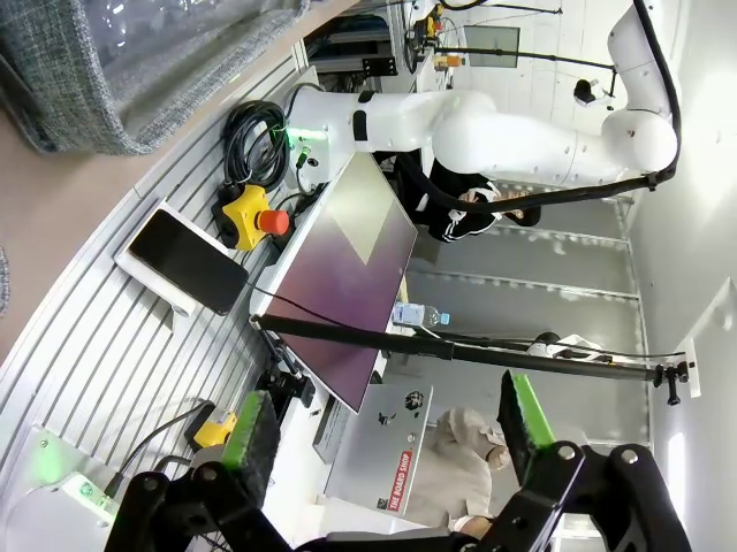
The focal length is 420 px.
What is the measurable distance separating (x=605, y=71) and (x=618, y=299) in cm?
180.4

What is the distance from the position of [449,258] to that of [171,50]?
3073 millimetres

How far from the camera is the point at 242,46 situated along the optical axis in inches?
10.82

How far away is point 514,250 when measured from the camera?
321.4 centimetres

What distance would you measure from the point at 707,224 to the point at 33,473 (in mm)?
3090

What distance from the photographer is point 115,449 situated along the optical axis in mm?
424

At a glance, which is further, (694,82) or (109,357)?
(694,82)

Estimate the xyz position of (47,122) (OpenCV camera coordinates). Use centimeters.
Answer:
(-17.8, -8.9, 16.7)

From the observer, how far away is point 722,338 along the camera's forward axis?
1737mm

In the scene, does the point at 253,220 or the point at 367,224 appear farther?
the point at 367,224

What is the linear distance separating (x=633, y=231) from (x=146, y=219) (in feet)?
12.897

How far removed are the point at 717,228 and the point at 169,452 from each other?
9.288 feet

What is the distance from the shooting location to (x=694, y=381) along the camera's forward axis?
0.385 m

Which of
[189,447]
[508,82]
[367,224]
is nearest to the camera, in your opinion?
[189,447]

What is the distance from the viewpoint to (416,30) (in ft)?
5.214

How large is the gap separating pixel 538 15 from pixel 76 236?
3.386 m

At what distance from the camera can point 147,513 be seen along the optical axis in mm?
76

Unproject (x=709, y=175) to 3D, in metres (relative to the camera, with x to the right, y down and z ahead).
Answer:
(2.204, -0.704, 1.978)

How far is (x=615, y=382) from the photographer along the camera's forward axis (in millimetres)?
2539

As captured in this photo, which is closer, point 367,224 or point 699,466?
point 367,224

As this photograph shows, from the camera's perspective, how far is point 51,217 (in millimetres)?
214

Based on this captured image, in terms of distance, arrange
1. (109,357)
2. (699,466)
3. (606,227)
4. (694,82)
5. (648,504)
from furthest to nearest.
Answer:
(606,227) → (694,82) → (699,466) → (109,357) → (648,504)

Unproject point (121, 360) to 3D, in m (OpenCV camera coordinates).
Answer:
(-0.304, 0.094, 0.440)
